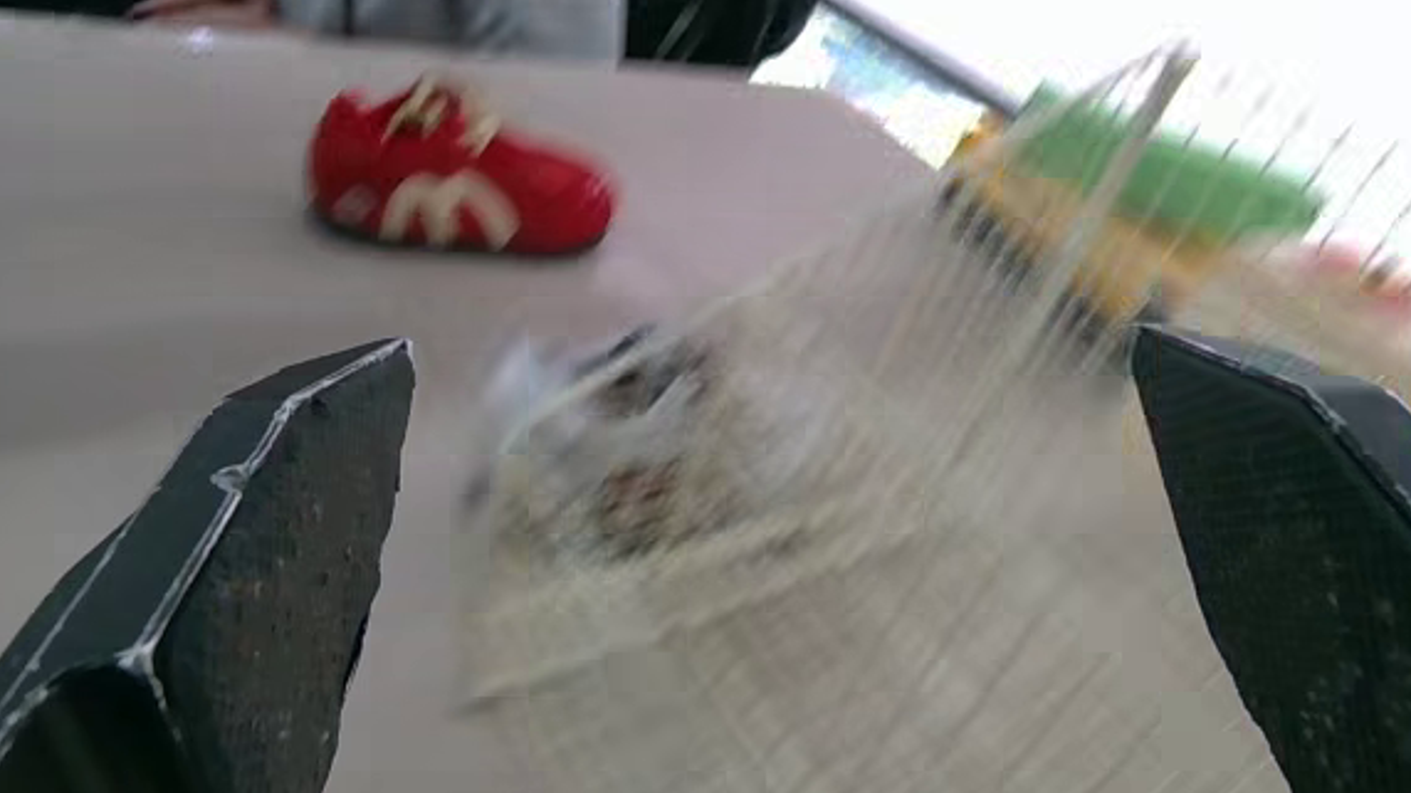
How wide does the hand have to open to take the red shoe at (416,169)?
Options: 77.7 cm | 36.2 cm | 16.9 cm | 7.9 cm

7.9 cm

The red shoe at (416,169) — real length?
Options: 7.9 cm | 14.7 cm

14.7 cm

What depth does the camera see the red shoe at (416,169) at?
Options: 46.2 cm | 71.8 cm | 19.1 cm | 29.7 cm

46.2 cm

